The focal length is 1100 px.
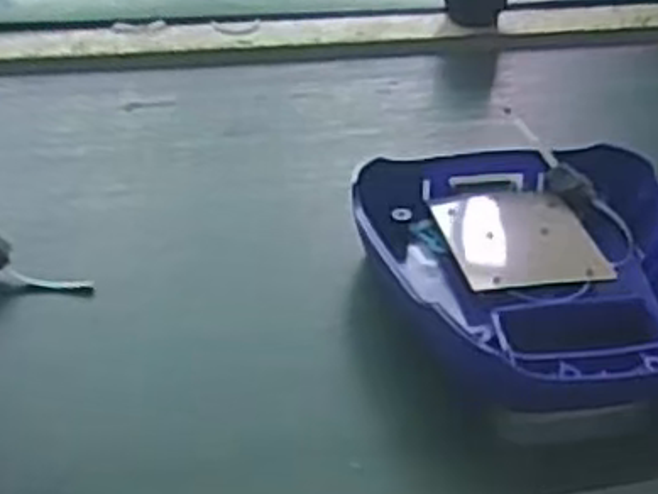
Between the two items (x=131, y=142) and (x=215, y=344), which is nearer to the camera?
(x=215, y=344)

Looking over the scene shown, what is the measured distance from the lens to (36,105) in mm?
681

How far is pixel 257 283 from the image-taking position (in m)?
0.573

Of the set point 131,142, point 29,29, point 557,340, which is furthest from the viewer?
point 29,29

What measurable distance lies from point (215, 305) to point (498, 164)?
176mm

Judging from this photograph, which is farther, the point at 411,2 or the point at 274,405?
the point at 411,2

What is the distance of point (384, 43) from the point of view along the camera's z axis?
0.776 meters

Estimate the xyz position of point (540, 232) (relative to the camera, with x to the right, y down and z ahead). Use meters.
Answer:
(0.110, -0.008, 0.570)

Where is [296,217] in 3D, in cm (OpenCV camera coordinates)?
(-1.8, -1.7, 61.1)

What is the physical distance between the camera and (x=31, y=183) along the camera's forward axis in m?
0.613

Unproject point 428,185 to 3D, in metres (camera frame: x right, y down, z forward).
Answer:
(0.055, -0.034, 0.602)

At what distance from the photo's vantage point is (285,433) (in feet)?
1.740

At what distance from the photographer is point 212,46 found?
2.461 feet

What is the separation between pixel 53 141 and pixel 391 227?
21.7cm

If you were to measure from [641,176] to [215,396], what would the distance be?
0.845ft

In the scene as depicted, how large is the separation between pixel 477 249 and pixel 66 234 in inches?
8.45

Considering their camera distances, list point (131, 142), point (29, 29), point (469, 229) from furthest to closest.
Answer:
1. point (29, 29)
2. point (131, 142)
3. point (469, 229)

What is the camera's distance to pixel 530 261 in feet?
1.798

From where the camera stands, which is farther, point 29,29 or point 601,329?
point 29,29

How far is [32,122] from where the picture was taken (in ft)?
2.182

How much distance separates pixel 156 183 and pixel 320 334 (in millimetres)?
143

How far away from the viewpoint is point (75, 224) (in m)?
0.587

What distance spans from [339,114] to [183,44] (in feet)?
0.425
